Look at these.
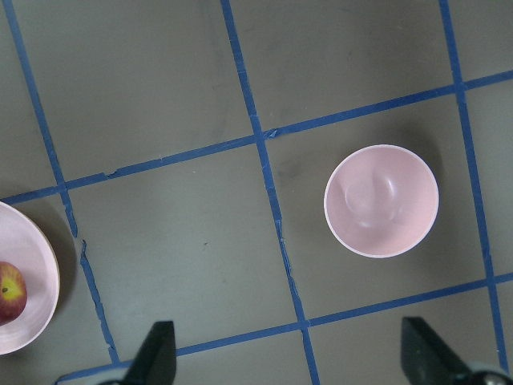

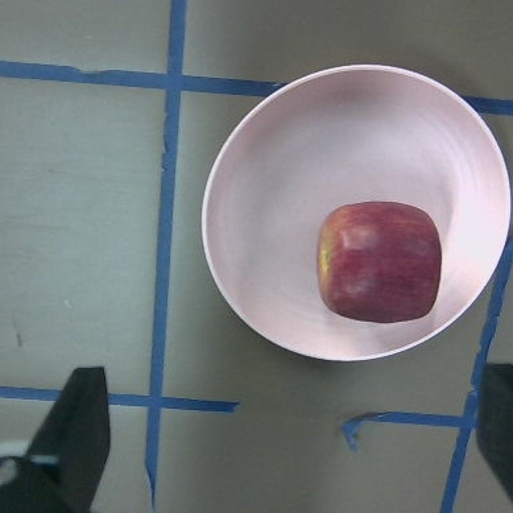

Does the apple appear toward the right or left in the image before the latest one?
left

